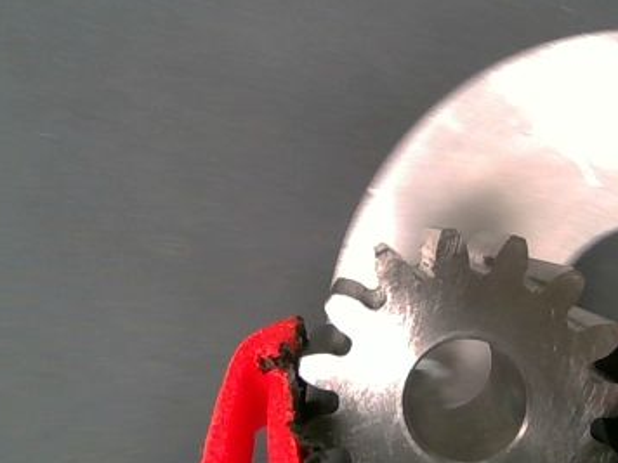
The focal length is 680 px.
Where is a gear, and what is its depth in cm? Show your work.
Position in the image: (483, 460)
Endpoints: (311, 420), (607, 378)
Size in the image = √((607 - 311)² + (420 - 378)²) = 299 px
Real size ≈ 3.5 cm
Distance = focal length × real size / size in the image = 680 × 3.5 / 299 = 8.0 cm
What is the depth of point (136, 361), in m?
0.139
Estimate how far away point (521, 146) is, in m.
0.141
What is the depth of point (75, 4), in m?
0.151
